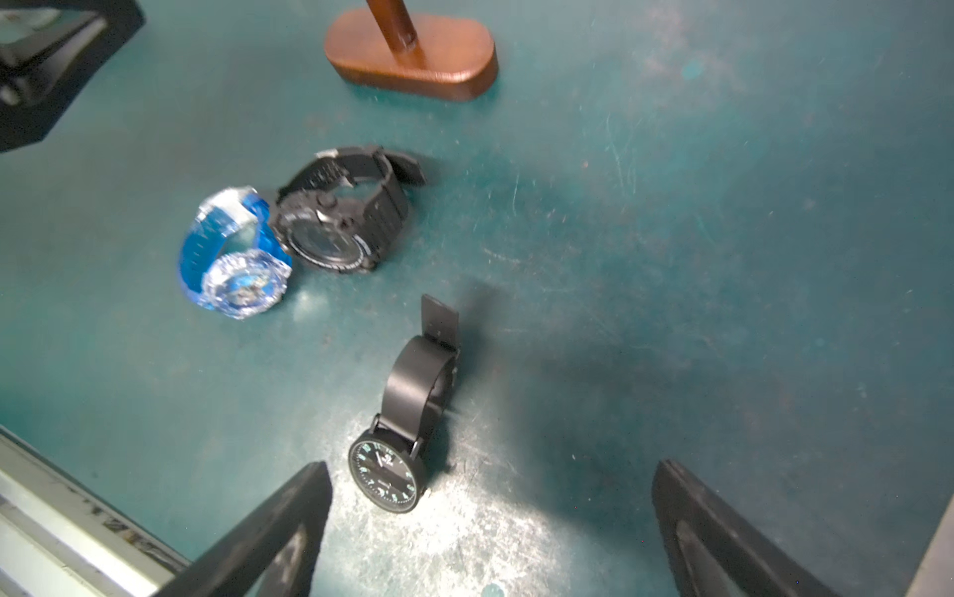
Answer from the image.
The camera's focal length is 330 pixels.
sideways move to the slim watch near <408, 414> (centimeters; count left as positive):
4
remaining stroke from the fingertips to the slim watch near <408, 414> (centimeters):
5
